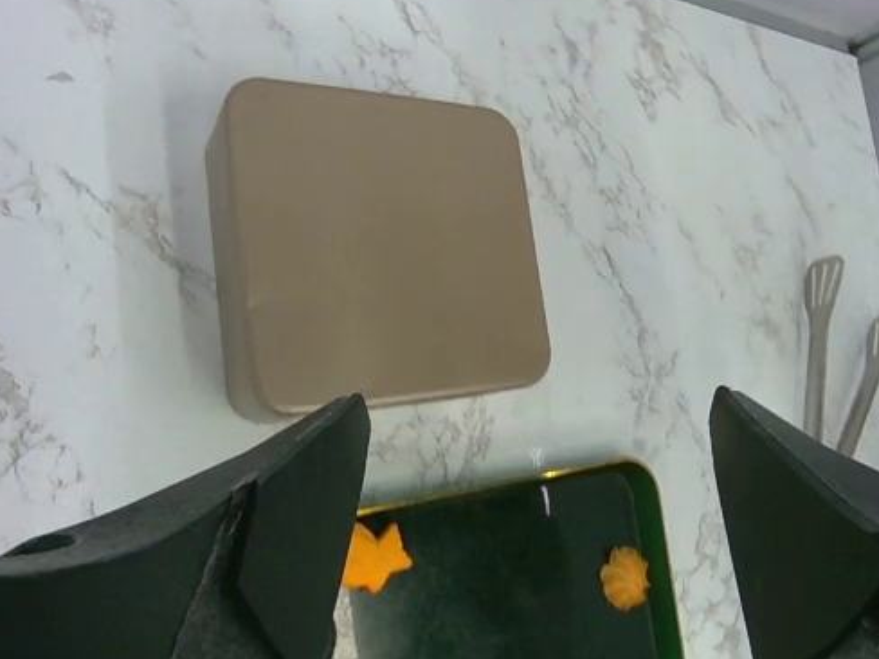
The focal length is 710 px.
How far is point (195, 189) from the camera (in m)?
0.41
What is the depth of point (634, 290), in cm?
58.9
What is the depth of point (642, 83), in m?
0.64
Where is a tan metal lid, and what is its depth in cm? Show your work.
Position in the image: (371, 211)
Endpoints: (214, 253), (529, 221)
Apparent size = sqrt((529 - 214)^2 + (253 - 221)^2) = 317 px
Actual size ≈ 18.7 cm
Distance = focal length * actual size / apparent size = 710 * 18.7 / 317 = 41.9 cm
